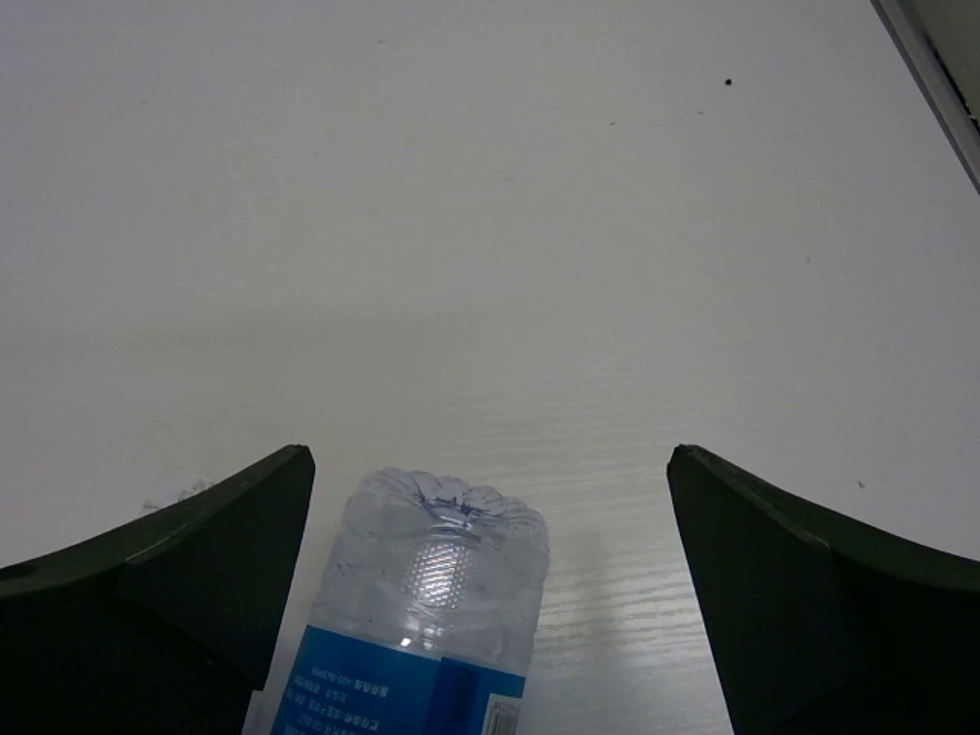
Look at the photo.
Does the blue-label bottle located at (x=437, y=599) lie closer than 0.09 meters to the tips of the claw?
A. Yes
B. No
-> A
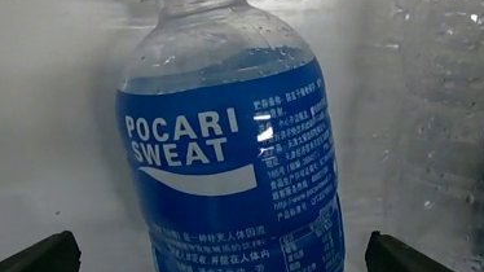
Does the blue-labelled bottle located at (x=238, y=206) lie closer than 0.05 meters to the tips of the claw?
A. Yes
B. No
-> A
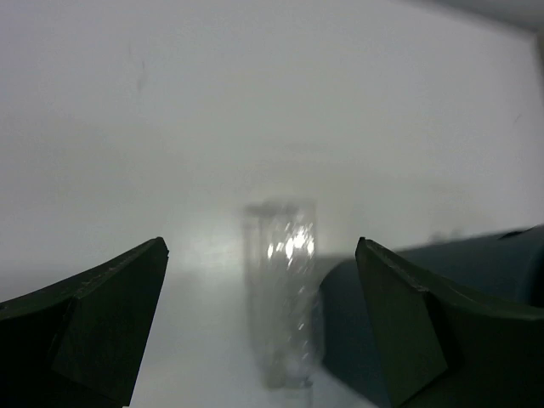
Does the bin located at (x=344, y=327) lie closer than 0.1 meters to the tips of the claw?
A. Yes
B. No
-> B
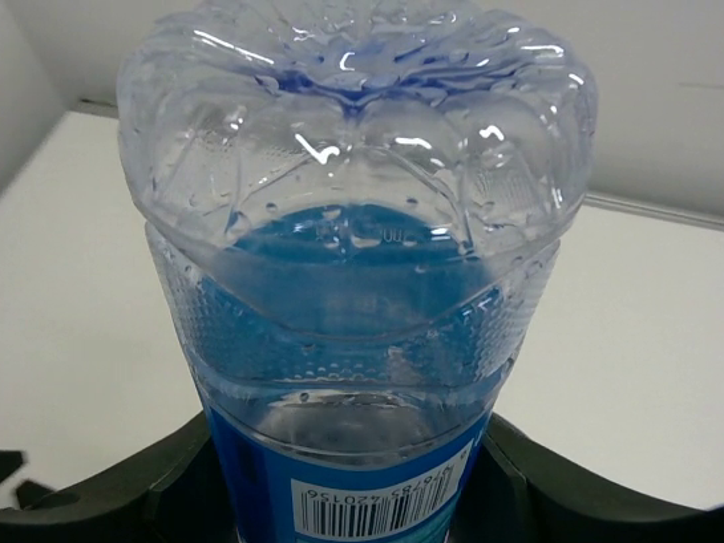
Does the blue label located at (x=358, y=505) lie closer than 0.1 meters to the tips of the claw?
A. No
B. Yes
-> B
